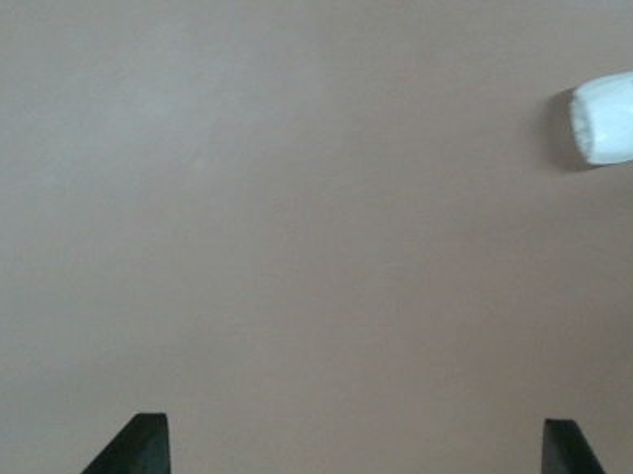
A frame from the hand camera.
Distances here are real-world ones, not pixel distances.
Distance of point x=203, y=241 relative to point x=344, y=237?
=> My estimate is 13.6 cm.
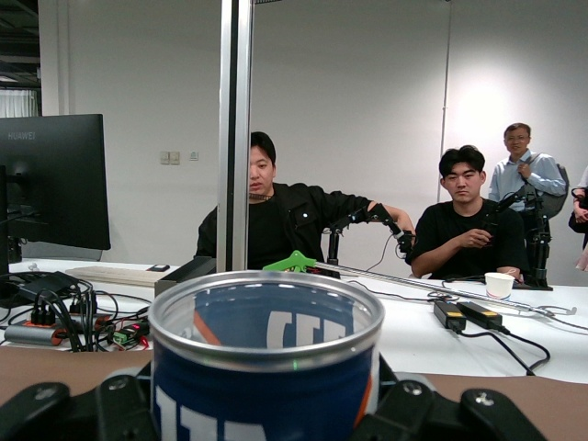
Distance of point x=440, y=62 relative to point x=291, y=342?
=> My estimate is 377.2 cm.
